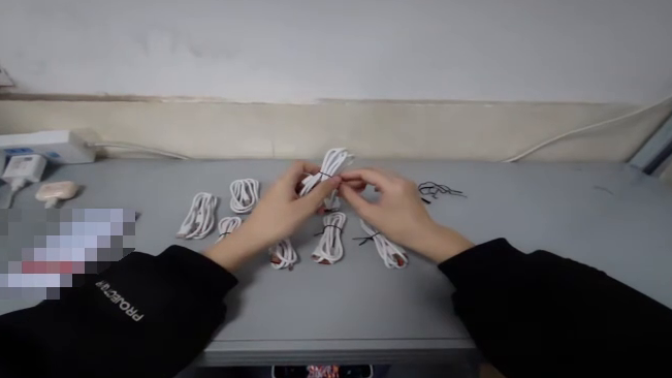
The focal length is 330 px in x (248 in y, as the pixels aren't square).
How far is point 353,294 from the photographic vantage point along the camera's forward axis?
310 mm

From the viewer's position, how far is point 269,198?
301 millimetres

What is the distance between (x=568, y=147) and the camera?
23.35 inches

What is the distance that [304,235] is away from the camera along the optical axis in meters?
0.375

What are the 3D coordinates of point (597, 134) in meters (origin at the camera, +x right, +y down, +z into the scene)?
(0.432, -0.119, 0.572)

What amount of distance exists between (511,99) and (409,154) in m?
0.183

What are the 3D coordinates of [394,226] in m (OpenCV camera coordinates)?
(0.053, 0.047, 0.304)

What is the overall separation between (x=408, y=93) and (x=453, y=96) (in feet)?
0.233

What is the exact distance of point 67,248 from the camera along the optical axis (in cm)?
33.3

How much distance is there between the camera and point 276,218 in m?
0.289

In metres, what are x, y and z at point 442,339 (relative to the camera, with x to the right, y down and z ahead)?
(0.087, 0.165, 0.268)

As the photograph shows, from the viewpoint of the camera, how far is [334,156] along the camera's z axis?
13.23 inches

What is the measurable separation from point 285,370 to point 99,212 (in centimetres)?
40.0

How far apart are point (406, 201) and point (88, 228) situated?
1.162 feet

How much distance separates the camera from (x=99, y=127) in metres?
0.513

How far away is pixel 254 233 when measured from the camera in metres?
0.278

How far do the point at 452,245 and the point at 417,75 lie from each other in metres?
0.344
